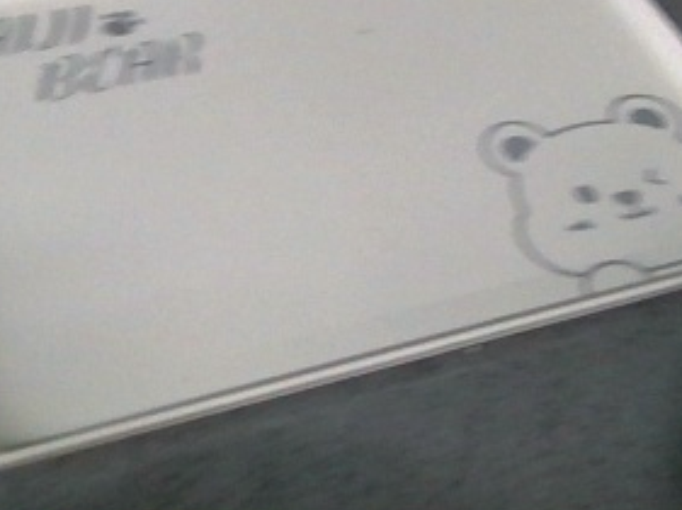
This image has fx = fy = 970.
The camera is 13 inches above the table.
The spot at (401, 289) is 0 inches above the table.
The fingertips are 9 inches off the table.
